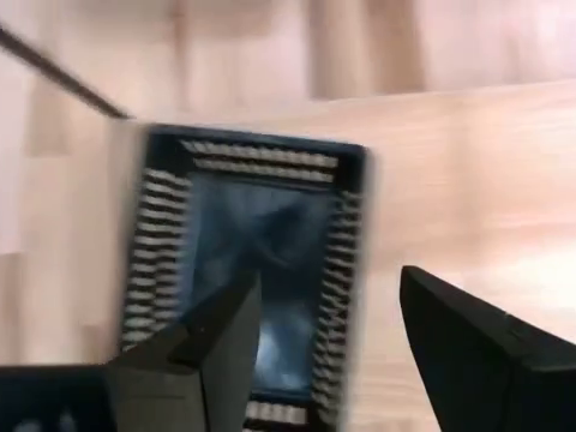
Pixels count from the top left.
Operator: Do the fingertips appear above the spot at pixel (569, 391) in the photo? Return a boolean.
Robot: True.
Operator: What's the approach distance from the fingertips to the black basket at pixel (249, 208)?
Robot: 12.6 centimeters in the pointing direction.
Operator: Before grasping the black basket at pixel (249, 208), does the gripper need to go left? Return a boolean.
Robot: True
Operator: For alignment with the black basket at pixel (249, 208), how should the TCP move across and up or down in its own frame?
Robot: The gripper should go 4.1 centimeters left and 2.2 centimeters down.
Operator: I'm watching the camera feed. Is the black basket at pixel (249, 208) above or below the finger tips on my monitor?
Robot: In the photo, the black basket at pixel (249, 208) is above the finger tips.
